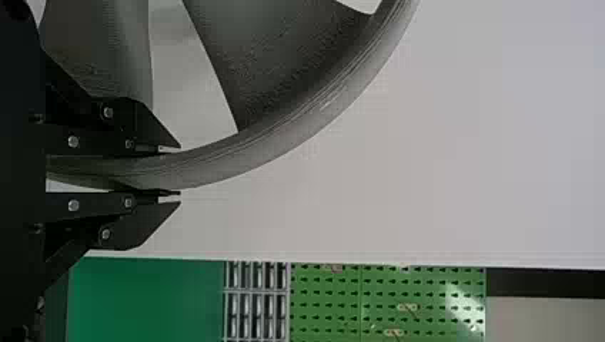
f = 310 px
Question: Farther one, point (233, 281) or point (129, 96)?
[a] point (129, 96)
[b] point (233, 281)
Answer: [b] point (233, 281)

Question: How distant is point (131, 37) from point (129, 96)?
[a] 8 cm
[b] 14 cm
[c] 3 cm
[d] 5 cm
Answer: [c] 3 cm

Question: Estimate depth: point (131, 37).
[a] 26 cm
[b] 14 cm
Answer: [b] 14 cm

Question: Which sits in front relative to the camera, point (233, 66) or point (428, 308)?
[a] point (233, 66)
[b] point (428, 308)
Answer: [a] point (233, 66)

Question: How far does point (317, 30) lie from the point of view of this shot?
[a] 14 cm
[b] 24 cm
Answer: [a] 14 cm

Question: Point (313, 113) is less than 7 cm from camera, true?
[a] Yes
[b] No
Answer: [b] No

